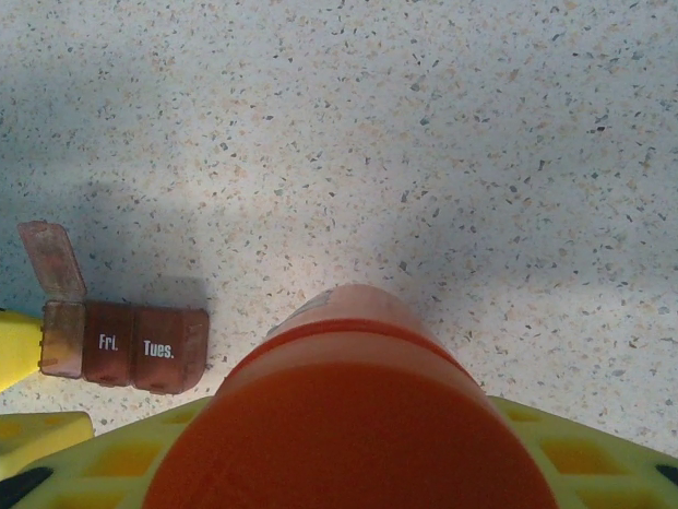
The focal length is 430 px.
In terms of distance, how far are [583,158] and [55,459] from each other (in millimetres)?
202

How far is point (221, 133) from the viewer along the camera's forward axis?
0.738ft

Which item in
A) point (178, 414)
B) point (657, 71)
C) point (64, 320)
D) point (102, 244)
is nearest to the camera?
point (178, 414)

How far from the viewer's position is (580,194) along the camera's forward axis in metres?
0.18

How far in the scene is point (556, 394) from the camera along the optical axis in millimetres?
177

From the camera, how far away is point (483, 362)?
185 millimetres

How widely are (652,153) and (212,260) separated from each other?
0.675ft

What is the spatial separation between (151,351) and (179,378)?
0.02m

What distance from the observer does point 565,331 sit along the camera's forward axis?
0.584 feet

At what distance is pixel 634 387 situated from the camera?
6.69 inches

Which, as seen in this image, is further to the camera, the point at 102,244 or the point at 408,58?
the point at 102,244

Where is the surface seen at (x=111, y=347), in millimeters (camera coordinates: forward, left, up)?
(206, 110, -45)

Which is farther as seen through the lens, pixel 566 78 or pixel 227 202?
pixel 227 202

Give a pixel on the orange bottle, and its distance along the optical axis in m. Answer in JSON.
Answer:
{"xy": [352, 431], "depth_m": 0.051}

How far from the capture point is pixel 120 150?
240 mm

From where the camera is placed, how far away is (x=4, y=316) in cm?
22.3

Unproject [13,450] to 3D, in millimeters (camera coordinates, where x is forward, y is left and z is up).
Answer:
(127, 97, -59)

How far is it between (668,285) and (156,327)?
0.22 m
